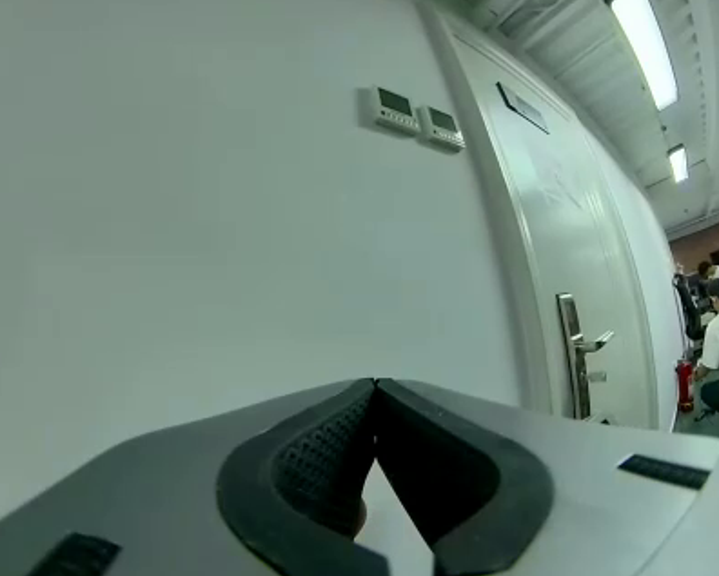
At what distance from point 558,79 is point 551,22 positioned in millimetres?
862

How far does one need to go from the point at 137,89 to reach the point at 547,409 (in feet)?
2.549

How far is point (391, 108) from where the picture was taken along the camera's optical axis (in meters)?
0.397

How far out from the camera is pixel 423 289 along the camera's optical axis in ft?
1.186

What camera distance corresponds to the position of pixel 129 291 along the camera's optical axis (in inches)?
8.39

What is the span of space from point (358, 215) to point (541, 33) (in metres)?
1.549

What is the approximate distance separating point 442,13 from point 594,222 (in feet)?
3.196

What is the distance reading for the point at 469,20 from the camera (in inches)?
31.95

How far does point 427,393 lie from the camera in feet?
0.312

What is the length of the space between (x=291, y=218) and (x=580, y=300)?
74.6 cm

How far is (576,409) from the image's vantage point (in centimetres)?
49.8

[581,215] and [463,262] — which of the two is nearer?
[463,262]

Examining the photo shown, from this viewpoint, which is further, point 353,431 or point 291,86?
point 291,86

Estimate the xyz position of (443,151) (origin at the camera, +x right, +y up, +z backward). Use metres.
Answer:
(0.157, 0.251, -0.453)

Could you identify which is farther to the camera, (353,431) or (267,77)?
(267,77)

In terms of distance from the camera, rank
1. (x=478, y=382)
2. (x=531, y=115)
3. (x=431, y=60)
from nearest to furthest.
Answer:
1. (x=478, y=382)
2. (x=431, y=60)
3. (x=531, y=115)

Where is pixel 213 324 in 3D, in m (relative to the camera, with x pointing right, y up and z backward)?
(-0.136, -0.036, -0.242)

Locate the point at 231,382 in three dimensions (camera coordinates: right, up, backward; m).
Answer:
(-0.117, -0.089, -0.240)

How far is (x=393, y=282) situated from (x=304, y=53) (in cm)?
40.3

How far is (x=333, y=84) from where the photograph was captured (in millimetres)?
366

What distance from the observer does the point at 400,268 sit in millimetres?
351

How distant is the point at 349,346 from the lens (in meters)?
0.298

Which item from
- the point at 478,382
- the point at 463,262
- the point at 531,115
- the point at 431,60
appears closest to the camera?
the point at 478,382
